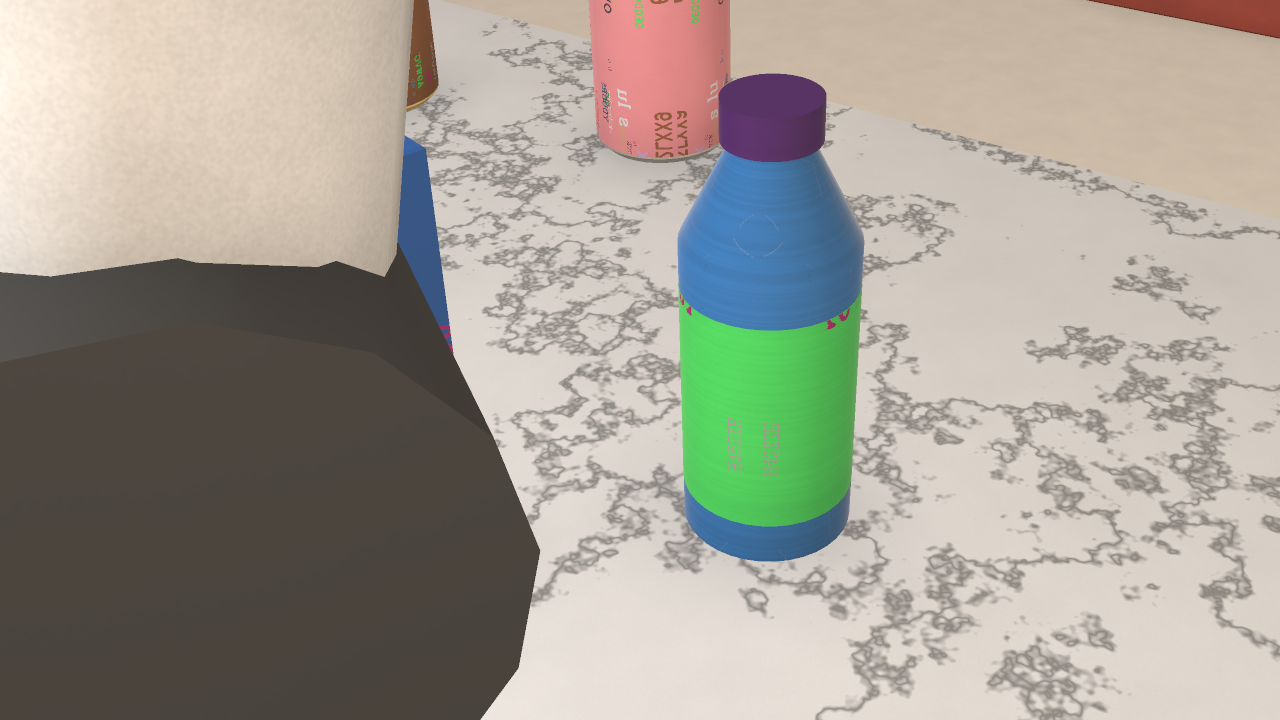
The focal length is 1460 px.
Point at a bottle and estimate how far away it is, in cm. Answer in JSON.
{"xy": [769, 329], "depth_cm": 41.8}
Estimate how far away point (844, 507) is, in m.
0.475
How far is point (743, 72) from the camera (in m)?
2.724
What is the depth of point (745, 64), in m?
2.754
